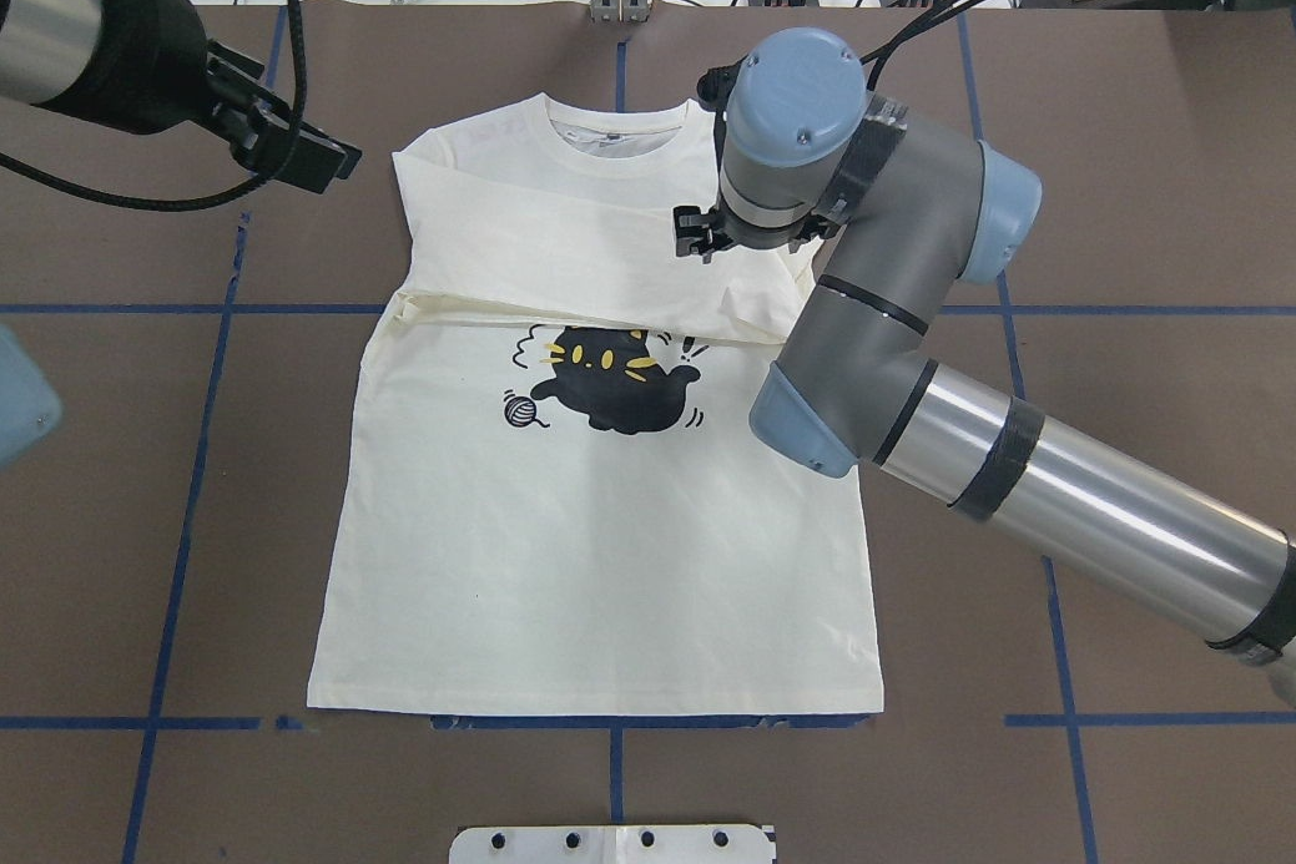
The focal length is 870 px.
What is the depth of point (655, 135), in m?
0.974
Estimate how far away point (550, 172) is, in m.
0.952
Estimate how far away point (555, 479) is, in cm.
83.1
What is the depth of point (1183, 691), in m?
0.767
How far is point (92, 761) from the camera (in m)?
0.737
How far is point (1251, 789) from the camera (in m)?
0.740
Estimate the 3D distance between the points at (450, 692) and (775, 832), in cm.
29.8
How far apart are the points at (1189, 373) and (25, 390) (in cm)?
96.3
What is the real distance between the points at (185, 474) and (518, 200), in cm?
43.0
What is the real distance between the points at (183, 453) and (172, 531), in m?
0.075
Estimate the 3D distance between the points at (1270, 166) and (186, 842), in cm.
127.2
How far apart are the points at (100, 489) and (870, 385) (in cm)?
72.1
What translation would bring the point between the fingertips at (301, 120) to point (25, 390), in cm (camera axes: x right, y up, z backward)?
-4.2, -17.4, 18.4
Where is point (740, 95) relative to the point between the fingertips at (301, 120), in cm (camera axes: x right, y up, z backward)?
26.9, 0.1, 4.0
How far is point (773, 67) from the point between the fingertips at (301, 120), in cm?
29.2
